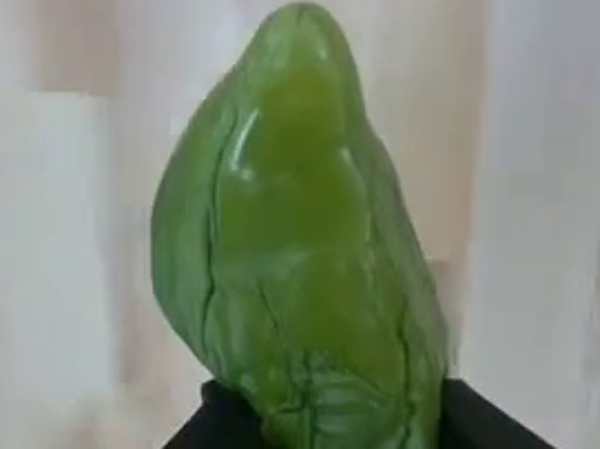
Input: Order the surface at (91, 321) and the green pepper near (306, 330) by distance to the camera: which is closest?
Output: green pepper near (306, 330)
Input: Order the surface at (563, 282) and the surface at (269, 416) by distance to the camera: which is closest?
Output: surface at (269, 416)
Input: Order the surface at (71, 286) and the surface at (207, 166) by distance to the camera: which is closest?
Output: surface at (207, 166)
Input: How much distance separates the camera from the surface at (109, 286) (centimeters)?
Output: 27.4
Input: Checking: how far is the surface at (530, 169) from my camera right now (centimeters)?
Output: 24.6
